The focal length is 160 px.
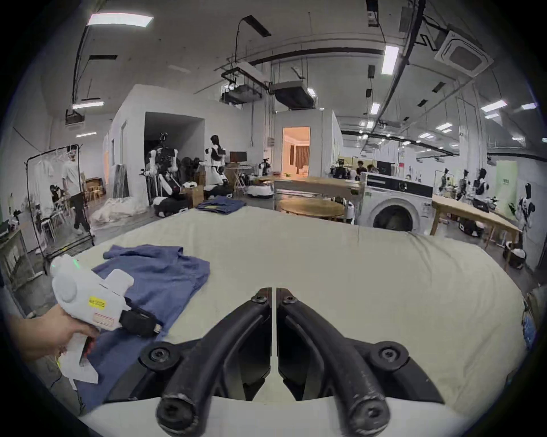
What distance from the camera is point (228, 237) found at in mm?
617

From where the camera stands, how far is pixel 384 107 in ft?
14.490

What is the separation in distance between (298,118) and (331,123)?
1.293 m

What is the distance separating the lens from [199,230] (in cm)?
66.3

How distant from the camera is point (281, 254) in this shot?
1.712 feet

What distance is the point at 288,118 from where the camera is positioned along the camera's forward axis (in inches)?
221.93

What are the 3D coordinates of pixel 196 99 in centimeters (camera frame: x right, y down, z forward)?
(-226.6, -351.7, 356.0)

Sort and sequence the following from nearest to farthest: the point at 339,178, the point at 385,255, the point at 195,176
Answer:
the point at 385,255
the point at 339,178
the point at 195,176

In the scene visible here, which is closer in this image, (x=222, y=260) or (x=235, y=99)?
(x=222, y=260)

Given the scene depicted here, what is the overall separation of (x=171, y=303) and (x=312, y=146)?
6.327m

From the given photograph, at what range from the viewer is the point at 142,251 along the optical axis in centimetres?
42.3

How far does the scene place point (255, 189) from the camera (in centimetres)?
384.1

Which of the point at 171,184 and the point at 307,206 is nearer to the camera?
the point at 307,206

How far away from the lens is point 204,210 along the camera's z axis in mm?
927

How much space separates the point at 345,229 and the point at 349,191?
0.628 m

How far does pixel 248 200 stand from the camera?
3.801 metres

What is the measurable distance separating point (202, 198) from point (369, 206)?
9.690ft

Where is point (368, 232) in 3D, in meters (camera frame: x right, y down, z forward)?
(0.468, 0.071, 0.712)

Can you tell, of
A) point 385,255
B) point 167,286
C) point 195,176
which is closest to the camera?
point 167,286

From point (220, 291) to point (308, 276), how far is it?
23.0cm

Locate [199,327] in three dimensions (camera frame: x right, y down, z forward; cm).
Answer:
(-14.1, 20.9, 24.3)

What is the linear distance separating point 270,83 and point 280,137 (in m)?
2.224

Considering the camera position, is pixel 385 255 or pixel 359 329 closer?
pixel 359 329
